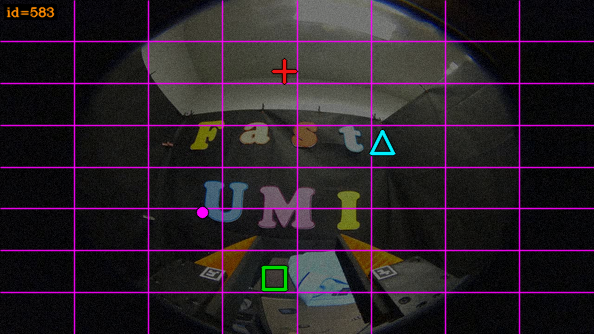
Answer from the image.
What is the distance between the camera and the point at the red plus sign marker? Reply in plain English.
That's 182.3 centimeters.
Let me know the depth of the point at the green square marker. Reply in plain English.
It's about 32.4 centimeters away.
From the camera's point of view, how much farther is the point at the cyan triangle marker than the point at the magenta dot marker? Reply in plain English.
33.5 centimeters more distance.
